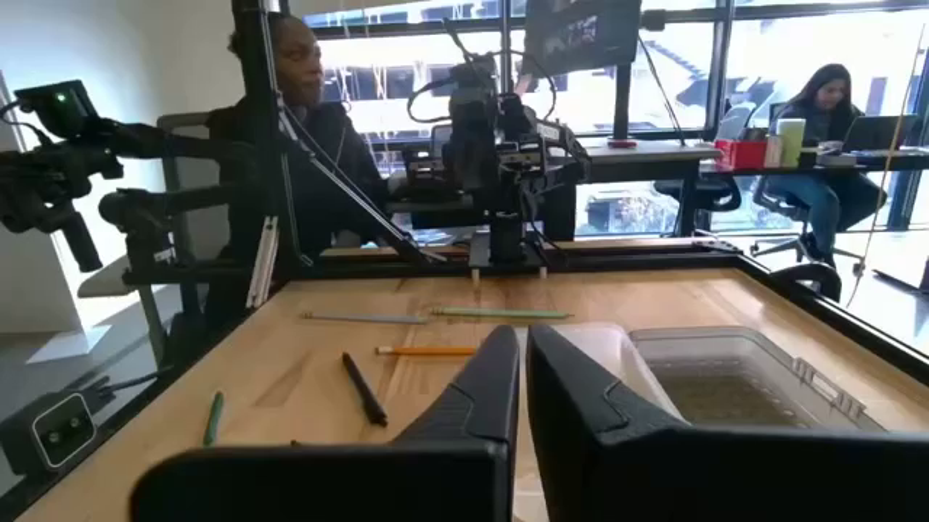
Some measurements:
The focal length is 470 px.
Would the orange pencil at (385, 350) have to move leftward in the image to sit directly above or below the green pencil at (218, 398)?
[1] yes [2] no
[1]

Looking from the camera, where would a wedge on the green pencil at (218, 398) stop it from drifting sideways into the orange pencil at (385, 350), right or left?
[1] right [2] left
[1]

